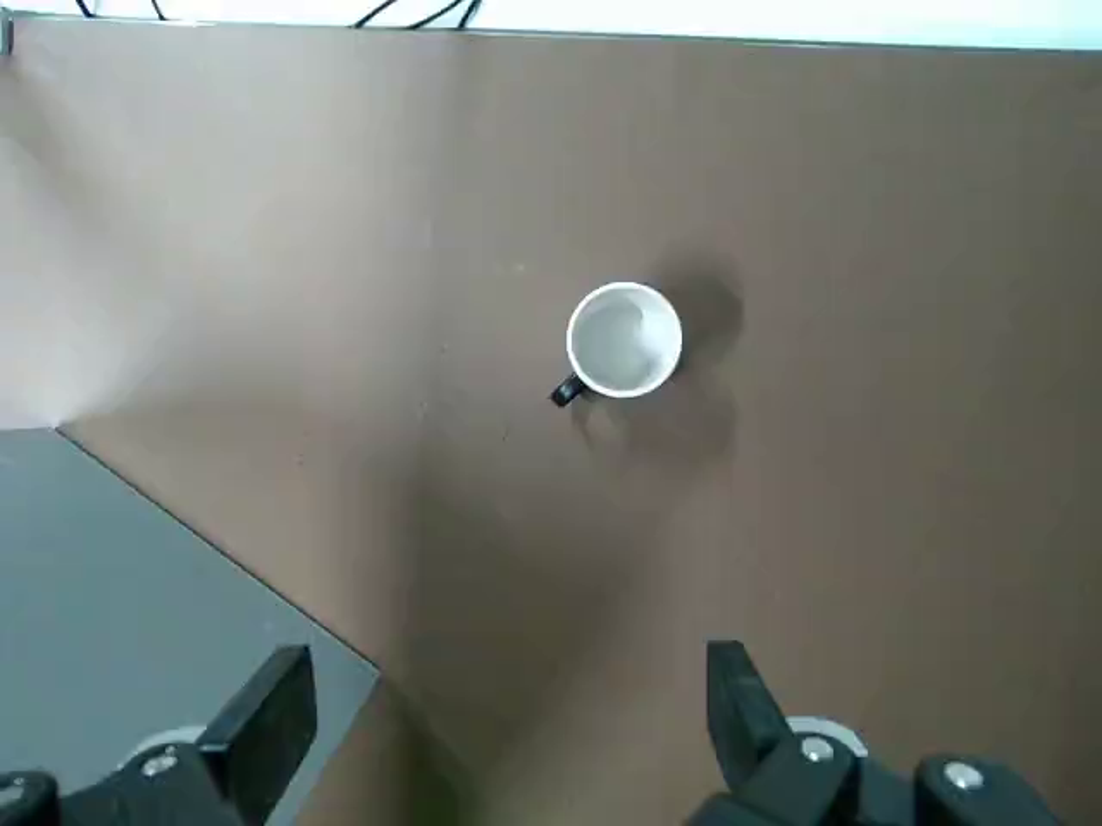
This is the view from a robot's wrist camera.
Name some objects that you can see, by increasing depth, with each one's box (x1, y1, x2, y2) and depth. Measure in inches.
- gray flat panel: [0, 430, 377, 823]; 19.3 in
- white mug: [551, 282, 682, 406]; 24.6 in

